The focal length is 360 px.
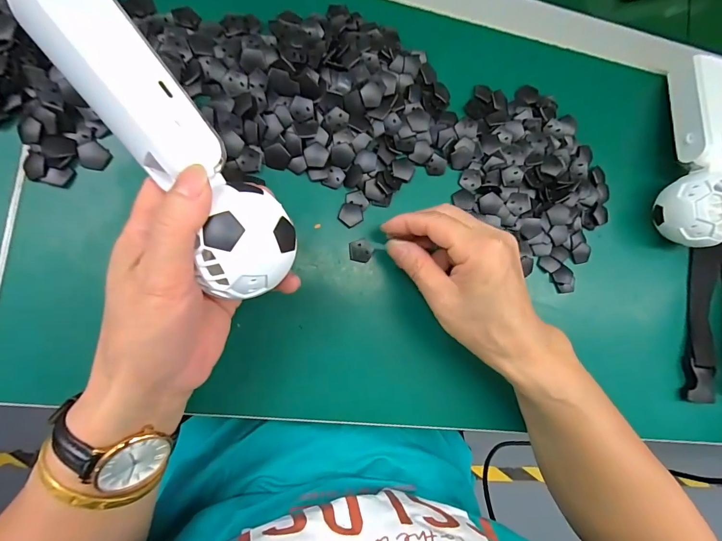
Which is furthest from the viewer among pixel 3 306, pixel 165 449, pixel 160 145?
pixel 3 306

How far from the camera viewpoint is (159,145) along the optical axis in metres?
0.166

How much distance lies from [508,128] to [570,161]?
0.214 ft

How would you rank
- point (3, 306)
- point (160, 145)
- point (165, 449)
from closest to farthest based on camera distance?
point (160, 145), point (165, 449), point (3, 306)

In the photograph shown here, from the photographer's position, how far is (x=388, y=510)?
21.8cm

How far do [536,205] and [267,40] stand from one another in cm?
25.1

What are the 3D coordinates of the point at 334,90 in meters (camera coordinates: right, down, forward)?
(-0.020, -0.137, 0.270)

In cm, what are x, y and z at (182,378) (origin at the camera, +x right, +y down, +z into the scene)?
(-9.3, 5.6, 18.5)

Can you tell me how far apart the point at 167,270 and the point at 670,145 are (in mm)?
431

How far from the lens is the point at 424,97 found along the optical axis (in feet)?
0.972

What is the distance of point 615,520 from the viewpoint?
23.4cm

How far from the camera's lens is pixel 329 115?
275 mm

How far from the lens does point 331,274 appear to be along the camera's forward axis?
0.278m

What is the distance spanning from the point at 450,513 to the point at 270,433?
147mm

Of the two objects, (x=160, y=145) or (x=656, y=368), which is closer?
(x=160, y=145)

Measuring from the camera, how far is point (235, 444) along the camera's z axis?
29.2 cm

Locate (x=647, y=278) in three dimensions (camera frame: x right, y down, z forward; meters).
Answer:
(0.266, 0.008, 0.329)

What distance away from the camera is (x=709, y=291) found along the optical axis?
0.338m

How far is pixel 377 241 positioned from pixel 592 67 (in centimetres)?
26.7

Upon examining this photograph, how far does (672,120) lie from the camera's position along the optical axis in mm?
331

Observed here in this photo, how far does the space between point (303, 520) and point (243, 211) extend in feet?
0.571

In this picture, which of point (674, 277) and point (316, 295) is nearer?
point (316, 295)

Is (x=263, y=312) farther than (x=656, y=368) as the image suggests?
No
